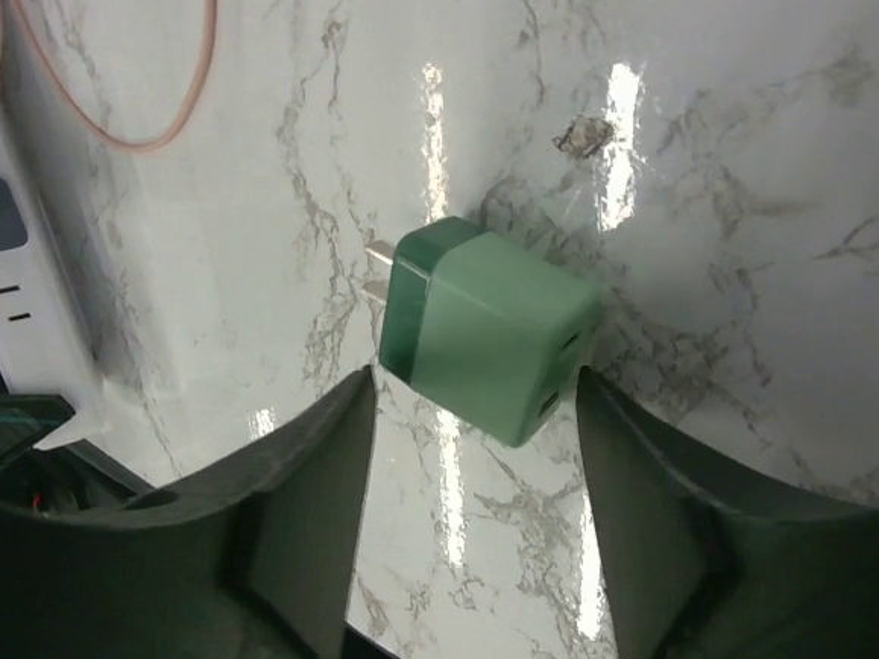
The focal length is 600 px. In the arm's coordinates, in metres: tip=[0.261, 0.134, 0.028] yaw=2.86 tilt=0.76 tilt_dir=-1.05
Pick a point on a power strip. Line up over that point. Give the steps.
Power strip: at (46, 357)
Spot straight below the gripper: (475, 384)
Error right in the image ~ -0.225 m
Error up in the image ~ -0.045 m, ignoring height (the point only appears above the landing spot because of the viewpoint)
Image right, in the arm's axes = (cos(yaw), sin(yaw)) = (cos(2.86), sin(2.86)) = (-0.961, 0.278)
Image up, in the arm's axes = (-sin(yaw), cos(yaw)) = (-0.278, -0.961)
Move = error right * image right + error up * image up = -0.225 * (-0.961, 0.278) + (-0.045) * (-0.278, -0.961) = (0.229, -0.019) m
New position = tip + move = (0.261, 0.134) + (0.229, -0.019) = (0.490, 0.115) m
Distance to move = sqrt(0.229**2 + (-0.019)**2) = 0.230 m
Lined up already (within 0.02 m)? 0.230 >= 0.02, so no
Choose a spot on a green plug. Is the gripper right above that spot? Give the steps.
Green plug: at (488, 330)
Spot straight below the gripper: (475, 384)
Error right in the image ~ 0.012 m
Error up in the image ~ 0.022 m
Image right, in the arm's axes = (cos(yaw), sin(yaw)) = (cos(2.86), sin(2.86)) = (-0.961, 0.278)
Image up, in the arm's axes = (-sin(yaw), cos(yaw)) = (-0.278, -0.961)
Move = error right * image right + error up * image up = 0.012 * (-0.961, 0.278) + 0.022 * (-0.278, -0.961) = (-0.018, -0.018) m
New position = tip + move = (0.261, 0.134) + (-0.018, -0.018) = (0.243, 0.116) m
Distance to move = sqrt((-0.018)**2 + (-0.018)**2) = 0.025 m
Lined up (within 0.02 m)? 0.025 >= 0.02, so no
